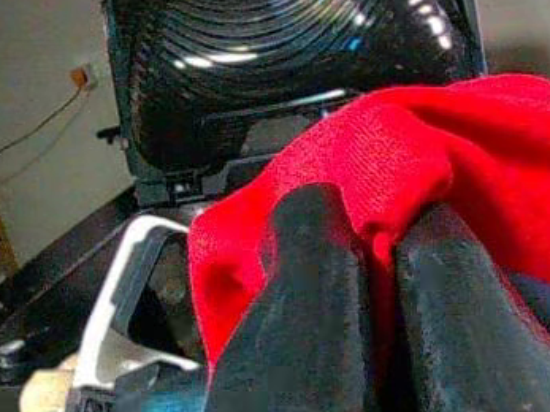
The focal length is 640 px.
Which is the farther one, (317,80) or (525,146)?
(317,80)

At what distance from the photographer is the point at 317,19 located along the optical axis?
0.716m

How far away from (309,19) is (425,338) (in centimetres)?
69.3

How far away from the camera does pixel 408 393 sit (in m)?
0.068

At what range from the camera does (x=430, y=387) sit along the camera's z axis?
0.061m

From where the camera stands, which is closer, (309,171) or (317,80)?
(309,171)

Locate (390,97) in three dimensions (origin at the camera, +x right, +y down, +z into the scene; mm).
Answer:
(19, -18, 106)

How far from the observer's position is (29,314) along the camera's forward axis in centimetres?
65.7

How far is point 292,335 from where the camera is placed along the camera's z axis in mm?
63

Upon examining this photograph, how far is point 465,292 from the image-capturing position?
0.218 feet

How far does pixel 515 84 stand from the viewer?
0.119m

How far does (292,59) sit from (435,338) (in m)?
0.701

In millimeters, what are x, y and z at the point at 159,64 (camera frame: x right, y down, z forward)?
(-145, -179, 799)

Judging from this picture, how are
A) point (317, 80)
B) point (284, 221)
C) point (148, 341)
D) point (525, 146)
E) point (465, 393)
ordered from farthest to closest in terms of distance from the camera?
1. point (317, 80)
2. point (148, 341)
3. point (525, 146)
4. point (284, 221)
5. point (465, 393)

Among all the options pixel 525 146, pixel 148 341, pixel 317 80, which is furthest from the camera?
pixel 317 80

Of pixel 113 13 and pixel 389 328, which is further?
pixel 113 13

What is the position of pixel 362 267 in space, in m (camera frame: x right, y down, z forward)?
(0.010, 0.007, 0.072)

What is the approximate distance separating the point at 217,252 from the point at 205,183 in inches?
28.97

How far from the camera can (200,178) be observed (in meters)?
0.847

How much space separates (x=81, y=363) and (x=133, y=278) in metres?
0.031

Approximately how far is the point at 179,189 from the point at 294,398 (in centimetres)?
80.9

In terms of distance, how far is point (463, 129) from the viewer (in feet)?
0.350
